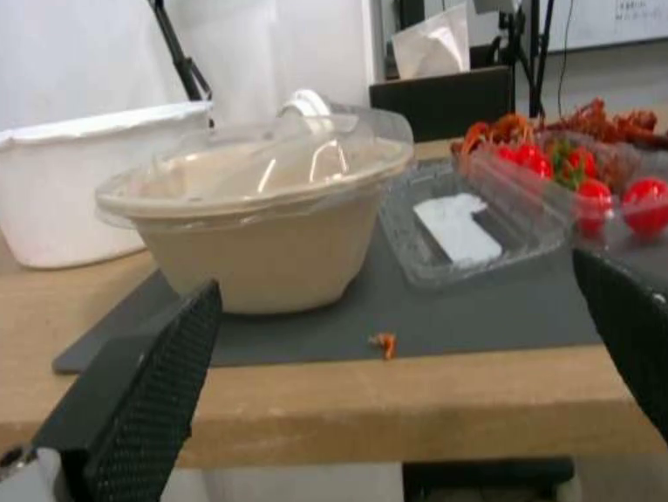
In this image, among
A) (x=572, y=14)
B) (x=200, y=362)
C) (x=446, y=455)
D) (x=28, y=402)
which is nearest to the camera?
(x=200, y=362)

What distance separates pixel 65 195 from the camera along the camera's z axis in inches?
14.43

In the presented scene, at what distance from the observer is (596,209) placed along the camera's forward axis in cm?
25.1

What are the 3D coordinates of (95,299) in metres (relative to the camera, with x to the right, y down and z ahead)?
(-0.180, 0.027, 0.330)

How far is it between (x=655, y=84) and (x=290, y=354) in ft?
9.997

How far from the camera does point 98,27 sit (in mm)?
819

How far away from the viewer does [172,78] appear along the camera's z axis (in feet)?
2.715

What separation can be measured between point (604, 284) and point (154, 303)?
28.0 cm

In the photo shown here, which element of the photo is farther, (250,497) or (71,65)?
(250,497)

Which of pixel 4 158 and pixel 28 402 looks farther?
pixel 4 158

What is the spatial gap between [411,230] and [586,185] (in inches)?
4.92

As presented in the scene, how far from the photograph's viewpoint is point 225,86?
0.822 metres

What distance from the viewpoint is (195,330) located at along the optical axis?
107 mm

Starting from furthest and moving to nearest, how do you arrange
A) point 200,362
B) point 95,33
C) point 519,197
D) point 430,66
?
point 95,33, point 430,66, point 519,197, point 200,362

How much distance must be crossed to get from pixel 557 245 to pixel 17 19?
0.996 metres

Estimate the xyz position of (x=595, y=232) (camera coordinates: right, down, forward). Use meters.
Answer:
(0.167, -0.009, 0.262)

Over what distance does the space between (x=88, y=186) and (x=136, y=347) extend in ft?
1.071

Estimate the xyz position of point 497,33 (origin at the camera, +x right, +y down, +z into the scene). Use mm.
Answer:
(924, -920, 2323)

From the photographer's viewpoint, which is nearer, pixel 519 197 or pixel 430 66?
pixel 519 197

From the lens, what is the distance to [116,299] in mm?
323

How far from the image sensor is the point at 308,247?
221 millimetres

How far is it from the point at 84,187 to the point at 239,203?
23.7 centimetres

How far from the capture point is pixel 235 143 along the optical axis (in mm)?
334
